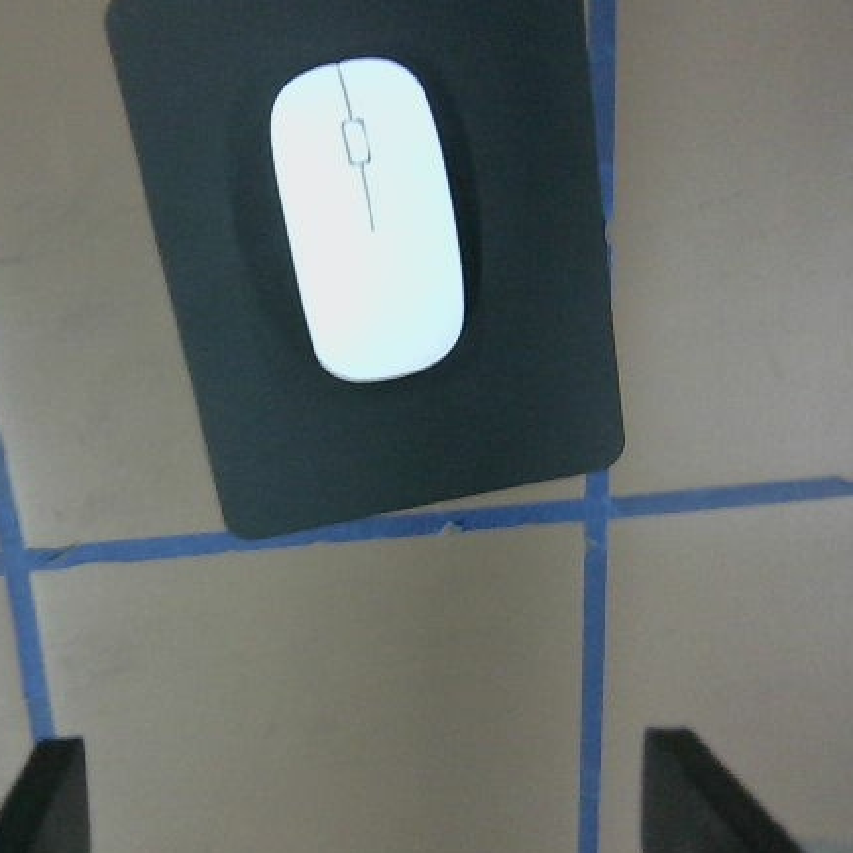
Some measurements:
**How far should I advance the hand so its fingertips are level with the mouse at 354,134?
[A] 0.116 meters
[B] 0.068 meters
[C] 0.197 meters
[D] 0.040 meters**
C

